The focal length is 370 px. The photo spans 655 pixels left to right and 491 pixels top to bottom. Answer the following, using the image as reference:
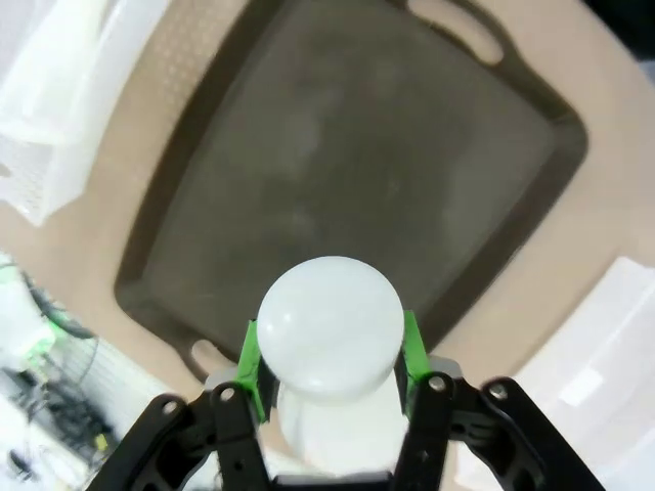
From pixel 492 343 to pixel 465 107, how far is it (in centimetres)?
22.6

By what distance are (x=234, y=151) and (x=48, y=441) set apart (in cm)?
93.1

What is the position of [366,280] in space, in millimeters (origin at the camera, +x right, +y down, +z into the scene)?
(13, 10, 126)

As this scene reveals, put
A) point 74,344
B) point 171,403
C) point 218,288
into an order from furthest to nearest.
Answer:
point 74,344
point 218,288
point 171,403

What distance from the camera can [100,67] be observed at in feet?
0.737

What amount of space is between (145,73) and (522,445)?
0.362m

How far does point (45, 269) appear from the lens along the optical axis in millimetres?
373

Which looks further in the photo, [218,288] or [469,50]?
[218,288]

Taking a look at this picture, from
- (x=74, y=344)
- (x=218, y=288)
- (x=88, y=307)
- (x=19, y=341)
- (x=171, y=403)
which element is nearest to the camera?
(x=171, y=403)

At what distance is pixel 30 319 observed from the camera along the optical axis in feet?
1.770

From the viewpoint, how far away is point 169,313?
1.196ft

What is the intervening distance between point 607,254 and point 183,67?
0.431m

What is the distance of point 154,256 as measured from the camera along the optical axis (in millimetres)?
341

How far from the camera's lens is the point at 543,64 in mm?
244

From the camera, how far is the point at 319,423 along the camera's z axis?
127 mm

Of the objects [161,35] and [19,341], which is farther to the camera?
[19,341]

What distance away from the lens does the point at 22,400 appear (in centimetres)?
64.6

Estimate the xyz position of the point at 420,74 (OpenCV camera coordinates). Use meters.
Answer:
(0.071, -0.138, 0.260)

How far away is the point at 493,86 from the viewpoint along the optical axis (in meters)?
0.255

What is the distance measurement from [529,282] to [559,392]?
6.43 inches

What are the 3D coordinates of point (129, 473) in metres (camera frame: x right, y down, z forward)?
(-0.049, 0.054, 0.071)

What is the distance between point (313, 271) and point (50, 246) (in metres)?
0.401

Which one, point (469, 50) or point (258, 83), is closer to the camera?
point (469, 50)
